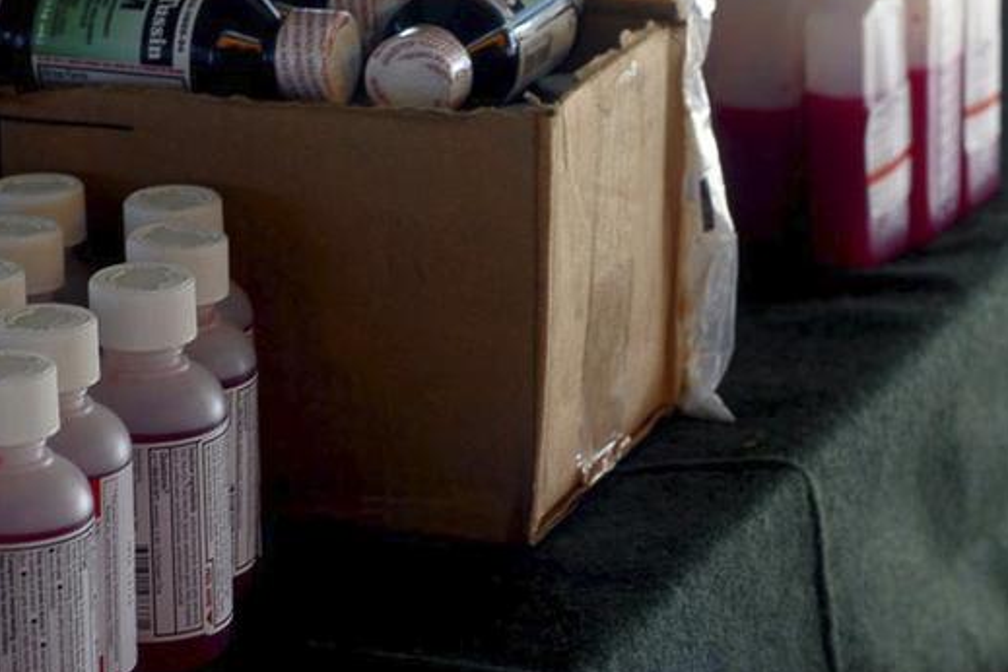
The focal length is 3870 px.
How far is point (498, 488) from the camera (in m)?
1.320
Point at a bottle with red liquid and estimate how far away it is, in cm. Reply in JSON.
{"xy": [859, 113], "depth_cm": 157.7}
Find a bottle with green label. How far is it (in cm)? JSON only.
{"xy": [169, 35], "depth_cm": 130.7}
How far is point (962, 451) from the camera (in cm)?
159.7
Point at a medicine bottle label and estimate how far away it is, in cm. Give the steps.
Pixel: (183, 537)
Opposite edges: (179, 639), (187, 437)
Size in pixels = √((187 - 179)² + (639 - 437)²) = 202 px
Actual size ≈ 6.4 cm
Depth = focal length · actual size / size in pixels = 3870 · 6.4 / 202 = 122.6 cm
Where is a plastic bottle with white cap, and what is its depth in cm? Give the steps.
Pixel: (218, 362)
Opposite edges: (183, 226), (245, 591)
Size in pixels = √((245 - 183)² + (591 - 226)²) = 370 px
Actual size ≈ 12.0 cm
Depth = focal length · actual size / size in pixels = 3870 · 12.0 / 370 = 125.5 cm
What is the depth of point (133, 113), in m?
1.316
